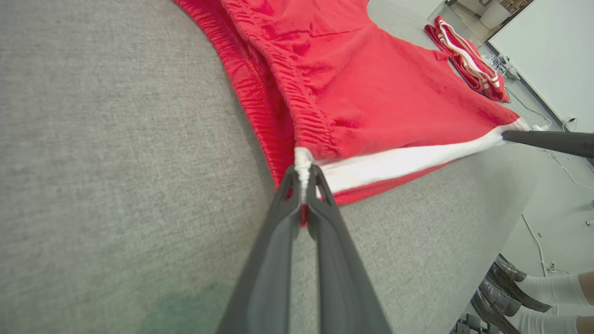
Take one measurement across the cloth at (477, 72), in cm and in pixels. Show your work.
True size ≈ 18.3 cm
Edge pixels: (434, 25), (505, 102)
Size in the image = √((505 − 434)² + (102 − 25)²) = 105 px
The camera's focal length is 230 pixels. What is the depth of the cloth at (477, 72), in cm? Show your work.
Distance from the camera = focal length × true size ÷ size in the image = 230 × 18.3 ÷ 105 = 40.1 cm
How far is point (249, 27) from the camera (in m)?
0.142
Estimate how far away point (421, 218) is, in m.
0.169
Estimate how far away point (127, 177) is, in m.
0.094
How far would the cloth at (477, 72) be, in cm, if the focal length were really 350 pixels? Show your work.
Distance from the camera = focal length × true size ÷ size in the image = 350 × 18.3 ÷ 105 = 61.0 cm
